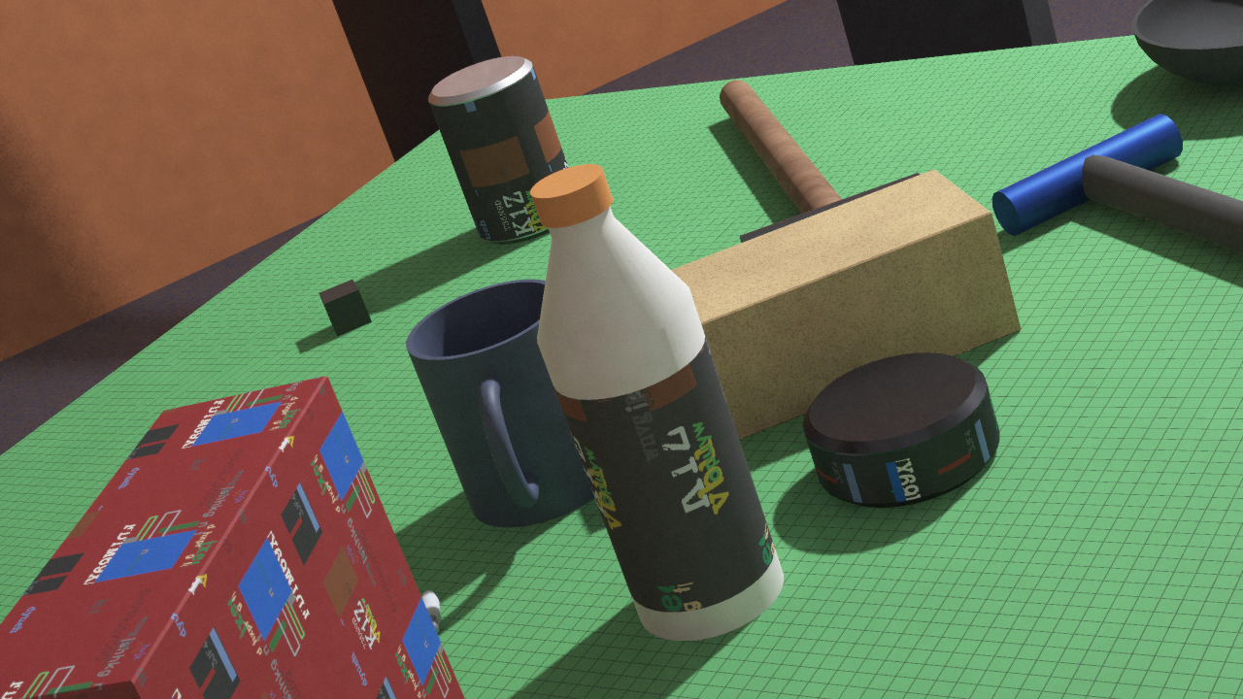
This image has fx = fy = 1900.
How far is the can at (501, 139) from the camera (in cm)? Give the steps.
True span ≈ 12.4 cm
Edge pixels: (474, 64), (536, 237)
Span in the image = √((536 − 474)² + (237 − 64)²) = 184 px
Depth = focal length × true span ÷ span in the image = 1900 × 12.4 ÷ 184 = 128.0 cm
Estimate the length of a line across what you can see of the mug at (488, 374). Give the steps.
True span ≈ 12.3 cm
Edge pixels: (470, 292), (523, 525)
Span in the image = √((523 − 470)² + (525 − 292)²) = 239 px
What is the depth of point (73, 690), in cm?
50.4
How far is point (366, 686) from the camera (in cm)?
62.7
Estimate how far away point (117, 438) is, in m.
1.202
